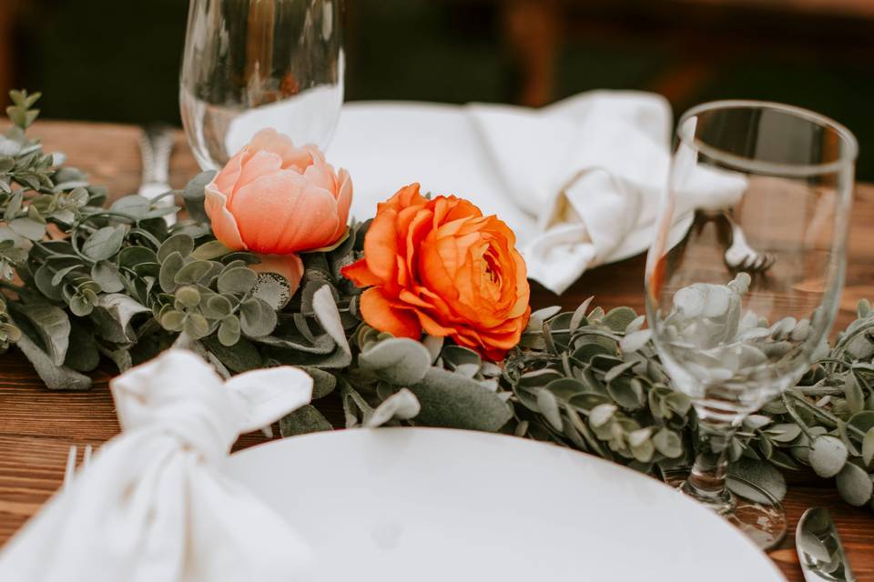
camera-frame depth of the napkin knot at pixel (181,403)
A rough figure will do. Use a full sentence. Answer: Relative to the camera, the napkin knot at pixel (181,403) sits at a depth of 598 millimeters.
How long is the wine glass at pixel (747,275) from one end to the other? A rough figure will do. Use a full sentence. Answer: The longest measurement of the wine glass at pixel (747,275) is around 184 millimeters.
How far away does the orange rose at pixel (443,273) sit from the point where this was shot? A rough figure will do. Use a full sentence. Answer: The orange rose at pixel (443,273) lies at roughly 674 millimeters from the camera.
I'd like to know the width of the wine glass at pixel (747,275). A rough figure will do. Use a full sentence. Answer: The real-world width of the wine glass at pixel (747,275) is close to 87 millimeters.
